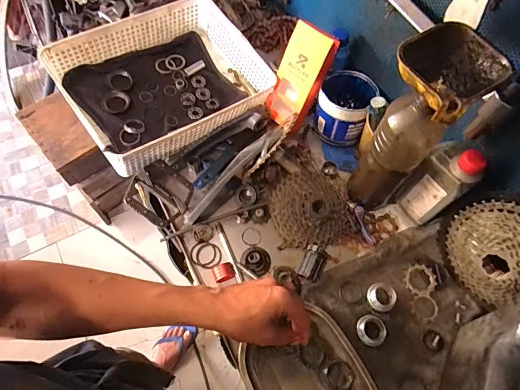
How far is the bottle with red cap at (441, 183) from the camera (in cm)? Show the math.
Endpoints: (404, 213), (479, 149)
Actual size ~ 15.3 cm
Size in pixels = sqrt((479 - 404)**2 + (213 - 149)**2) = 99 px
Focal length ~ 350 px
Depth = focal length * actual size / size in pixels = 350 * 15.3 / 99 = 54.1 cm
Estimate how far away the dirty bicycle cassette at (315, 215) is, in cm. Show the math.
Endpoints: (270, 219), (346, 198)
Actual size ~ 13.4 cm
Size in pixels = sqrt((346 - 270)**2 + (219 - 198)**2) = 79 px
Depth = focal length * actual size / size in pixels = 350 * 13.4 / 79 = 59.4 cm
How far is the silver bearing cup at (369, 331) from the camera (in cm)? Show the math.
Endpoints: (371, 314), (371, 347)
Actual size ~ 5.0 cm
Size in pixels = 347 - 314 = 33 px
Depth = focal length * actual size / size in pixels = 350 * 5.0 / 33 = 53.0 cm
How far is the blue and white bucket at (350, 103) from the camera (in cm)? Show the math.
Endpoints: (360, 72), (326, 142)
Actual size ~ 14.5 cm
Size in pixels = sqrt((360 - 326)**2 + (142 - 72)**2) = 78 px
Depth = focal length * actual size / size in pixels = 350 * 14.5 / 78 = 65.1 cm
